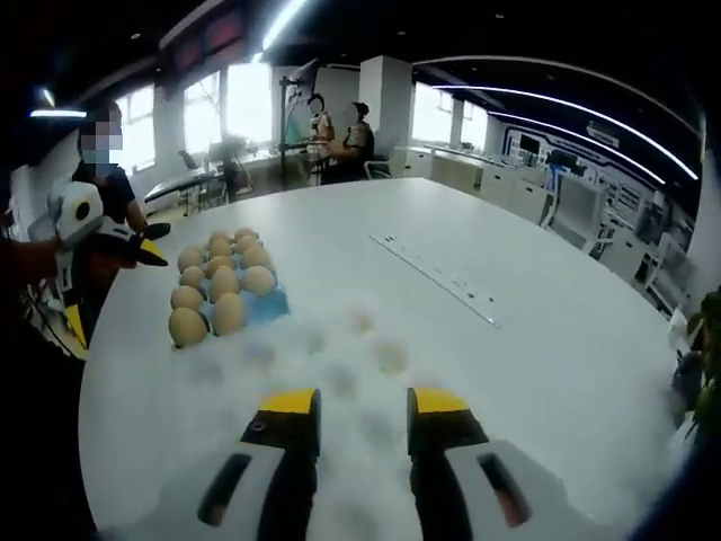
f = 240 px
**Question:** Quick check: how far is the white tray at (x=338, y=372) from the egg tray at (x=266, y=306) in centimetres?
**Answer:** 11.2

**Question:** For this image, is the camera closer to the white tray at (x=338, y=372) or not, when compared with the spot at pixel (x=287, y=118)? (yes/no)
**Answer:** yes

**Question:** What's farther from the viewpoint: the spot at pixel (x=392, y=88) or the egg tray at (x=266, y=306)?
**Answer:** spot at pixel (x=392, y=88)

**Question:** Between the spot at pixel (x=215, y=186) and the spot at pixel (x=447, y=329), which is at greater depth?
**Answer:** spot at pixel (x=215, y=186)

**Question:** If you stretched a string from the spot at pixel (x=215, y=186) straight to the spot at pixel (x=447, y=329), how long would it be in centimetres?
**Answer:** 238.4

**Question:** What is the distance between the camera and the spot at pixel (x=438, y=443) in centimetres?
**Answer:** 6.3

